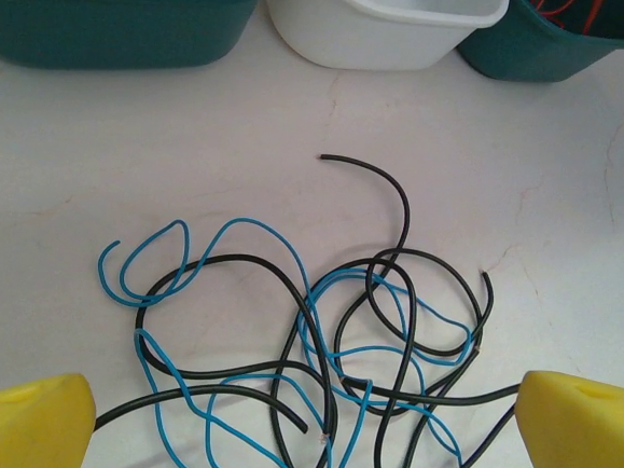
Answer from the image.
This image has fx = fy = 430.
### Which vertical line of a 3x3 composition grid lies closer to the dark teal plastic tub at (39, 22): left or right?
left

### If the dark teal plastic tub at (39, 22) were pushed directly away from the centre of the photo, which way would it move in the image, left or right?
left

